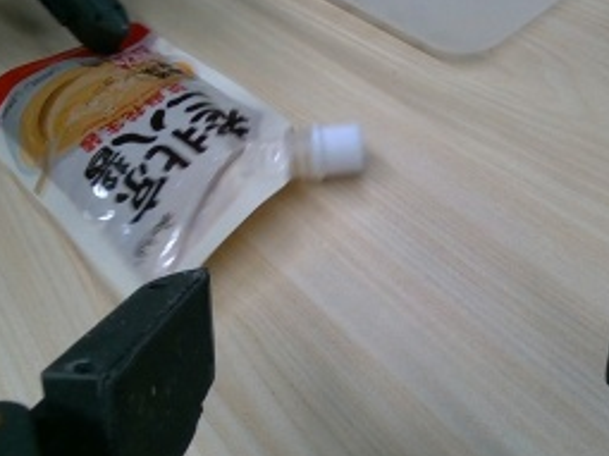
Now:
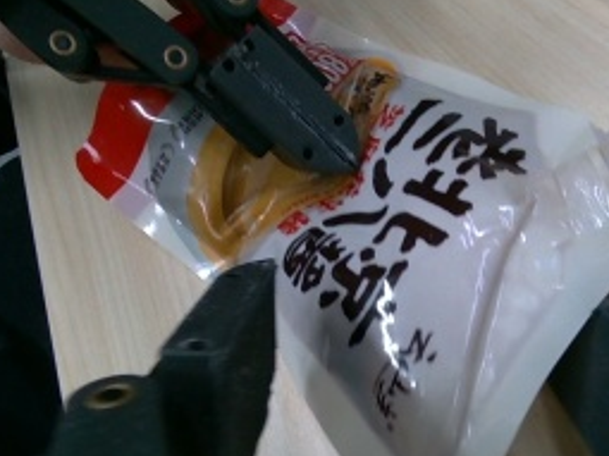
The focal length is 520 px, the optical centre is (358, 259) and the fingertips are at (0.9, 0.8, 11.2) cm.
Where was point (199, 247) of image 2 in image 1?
[19, 153]
